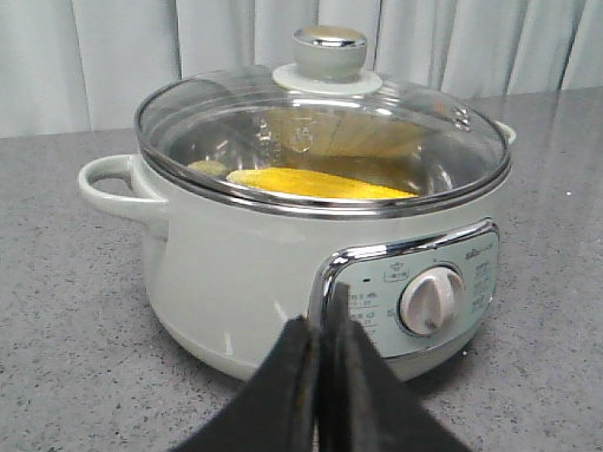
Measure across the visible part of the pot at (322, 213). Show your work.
Actual span ≈ 25.0 cm
Edge pixels: (139, 107), (479, 322)
Span in pixels = √((479 - 139)² + (322 - 107)²) = 402 px
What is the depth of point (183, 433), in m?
0.330
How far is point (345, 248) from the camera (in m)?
0.290
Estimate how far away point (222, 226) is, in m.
0.298
